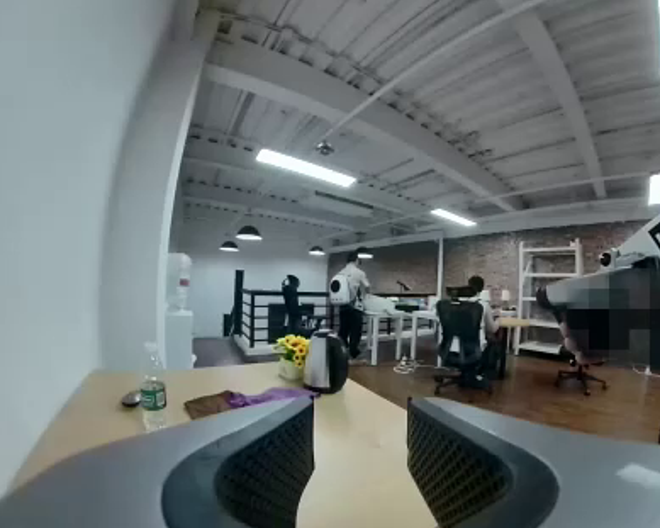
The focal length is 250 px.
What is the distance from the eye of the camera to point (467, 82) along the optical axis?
1825 millimetres

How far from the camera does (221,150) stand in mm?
3400

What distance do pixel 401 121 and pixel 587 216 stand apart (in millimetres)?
3767

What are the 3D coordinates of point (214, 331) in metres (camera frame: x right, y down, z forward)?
(-2.503, 1.433, 5.229)

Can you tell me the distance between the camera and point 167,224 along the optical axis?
55.77 inches

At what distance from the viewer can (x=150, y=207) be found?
1192 mm

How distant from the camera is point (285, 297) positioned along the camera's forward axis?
3146 mm

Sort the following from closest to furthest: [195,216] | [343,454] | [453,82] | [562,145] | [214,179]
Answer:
[343,454]
[453,82]
[562,145]
[214,179]
[195,216]

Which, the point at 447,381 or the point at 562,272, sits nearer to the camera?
the point at 447,381

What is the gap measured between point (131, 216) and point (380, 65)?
212.9 centimetres

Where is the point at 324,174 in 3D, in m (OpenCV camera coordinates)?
(-0.067, -1.035, 2.883)

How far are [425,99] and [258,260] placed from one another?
4.46m

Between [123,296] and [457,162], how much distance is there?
11.446ft

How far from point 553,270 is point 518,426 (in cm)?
515.6

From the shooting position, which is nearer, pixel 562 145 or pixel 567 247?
pixel 562 145

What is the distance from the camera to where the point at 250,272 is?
5513mm

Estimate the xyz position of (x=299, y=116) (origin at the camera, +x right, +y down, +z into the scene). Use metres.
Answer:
(-0.356, -1.630, 2.647)

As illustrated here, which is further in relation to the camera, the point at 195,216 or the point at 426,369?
the point at 195,216

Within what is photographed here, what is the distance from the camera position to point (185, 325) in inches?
74.26

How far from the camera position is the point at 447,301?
7.959ft

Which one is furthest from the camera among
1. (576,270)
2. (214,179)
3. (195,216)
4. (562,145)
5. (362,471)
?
(195,216)

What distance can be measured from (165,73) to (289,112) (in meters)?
1.60

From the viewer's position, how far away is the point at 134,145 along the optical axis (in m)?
1.12
